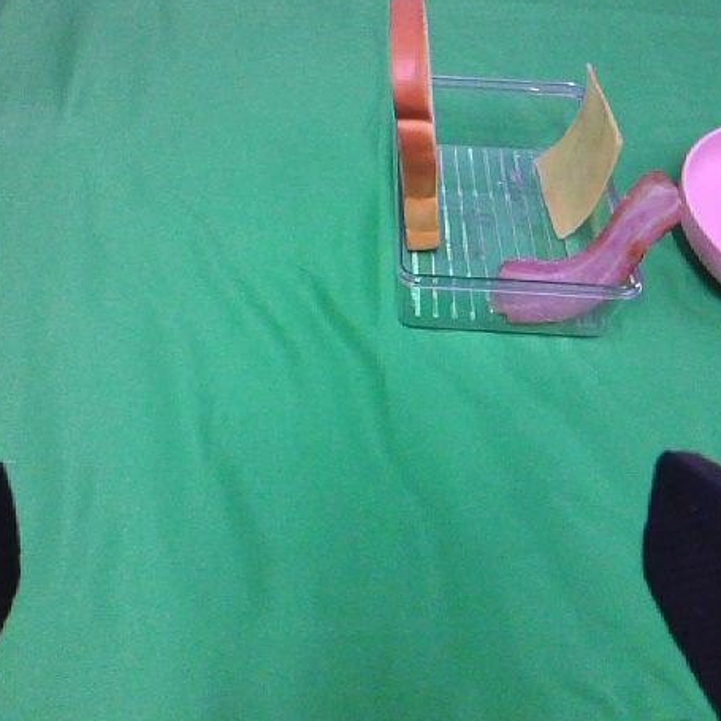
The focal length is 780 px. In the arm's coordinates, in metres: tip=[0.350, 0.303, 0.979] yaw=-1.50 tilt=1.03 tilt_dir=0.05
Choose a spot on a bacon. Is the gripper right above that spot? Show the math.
Bacon: pixel (653, 206)
Spot straight below the gripper: below the picture
Offset right in the picture ~ 0.186 m
Offset up in the picture ~ 0.258 m
Picture right, in the arm's axes = (cos(yaw), sin(yaw)) = (cos(-1.50), sin(-1.50)) = (0.071, -0.997)
Picture up, in the arm's axes = (-sin(yaw), cos(yaw)) = (0.997, 0.071)
Move = offset right * picture right + offset up * picture up = 0.186 * (0.071, -0.997) + 0.258 * (0.997, 0.071) = (0.270, -0.167) m
New position = tip + move = (0.350, 0.303) + (0.270, -0.167) = (0.620, 0.136) m
Length of the move = sqrt(0.270**2 + (-0.167)**2) = 0.317 m
Lined up (within 0.02 m)? 0.317 >= 0.02, so no
